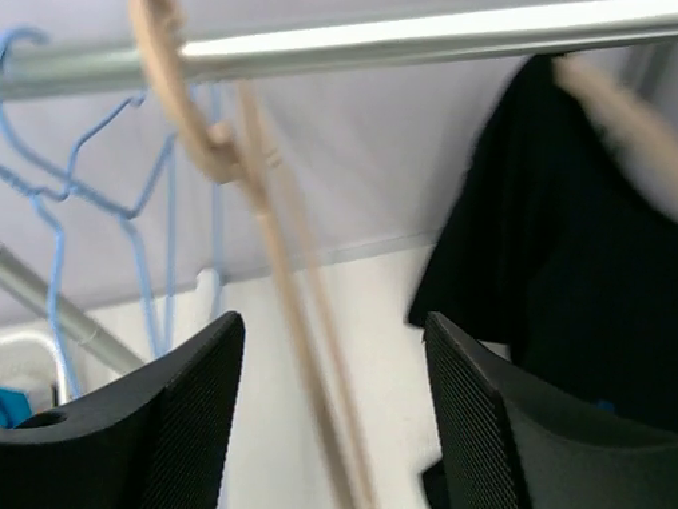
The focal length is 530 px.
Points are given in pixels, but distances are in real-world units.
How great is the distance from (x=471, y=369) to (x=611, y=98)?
11.23 inches

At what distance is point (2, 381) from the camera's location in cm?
67.3

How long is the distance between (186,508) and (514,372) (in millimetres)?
67

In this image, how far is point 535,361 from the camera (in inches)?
18.28

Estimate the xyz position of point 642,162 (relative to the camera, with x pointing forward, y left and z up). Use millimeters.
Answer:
(294, -173, 53)

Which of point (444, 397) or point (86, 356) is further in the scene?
point (86, 356)

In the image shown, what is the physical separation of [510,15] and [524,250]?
0.303 m

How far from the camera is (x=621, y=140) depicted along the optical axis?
31.8 centimetres

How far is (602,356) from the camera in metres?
0.367

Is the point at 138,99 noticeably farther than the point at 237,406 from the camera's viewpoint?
No

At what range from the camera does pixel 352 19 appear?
173 millimetres

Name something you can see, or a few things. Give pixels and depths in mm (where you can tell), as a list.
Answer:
- black cotton t-shirt (575, 281): 379 mm
- beige wooden hanger (655, 160)

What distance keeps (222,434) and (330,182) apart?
50.8 centimetres

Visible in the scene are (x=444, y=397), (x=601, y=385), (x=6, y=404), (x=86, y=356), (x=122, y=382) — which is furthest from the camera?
(x=86, y=356)

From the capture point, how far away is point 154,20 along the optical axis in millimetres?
166

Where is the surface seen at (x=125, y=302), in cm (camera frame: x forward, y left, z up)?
(76.0, 31.6, -7.0)

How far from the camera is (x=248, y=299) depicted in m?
0.729

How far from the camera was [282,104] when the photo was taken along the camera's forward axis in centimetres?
50.5
